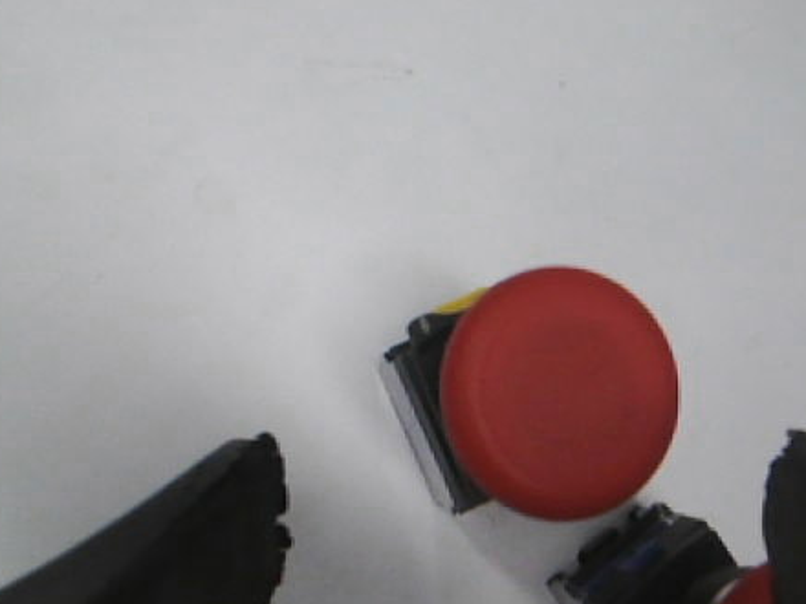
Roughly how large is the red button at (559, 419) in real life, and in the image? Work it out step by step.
Real span ~ 3.9 cm
Endpoints: (559, 268), (559, 518)
Apparent span = 518 - 268 = 250 px
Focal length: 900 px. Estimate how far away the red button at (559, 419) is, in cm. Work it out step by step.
Depth = focal length * real span / apparent span = 900 * 3.9 / 250 = 14.0 cm
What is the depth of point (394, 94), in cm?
21.7
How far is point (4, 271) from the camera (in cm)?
18.6
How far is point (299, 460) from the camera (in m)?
0.197
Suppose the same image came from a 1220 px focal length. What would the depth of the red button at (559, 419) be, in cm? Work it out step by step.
Depth = focal length * real span / apparent span = 1220 * 3.9 / 250 = 19.0 cm
